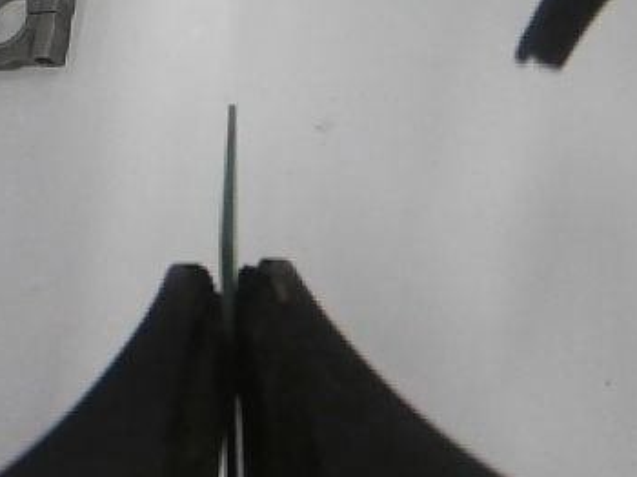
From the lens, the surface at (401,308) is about 294 mm away.
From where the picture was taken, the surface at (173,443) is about 74 mm away.
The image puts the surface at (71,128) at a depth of 334 mm.
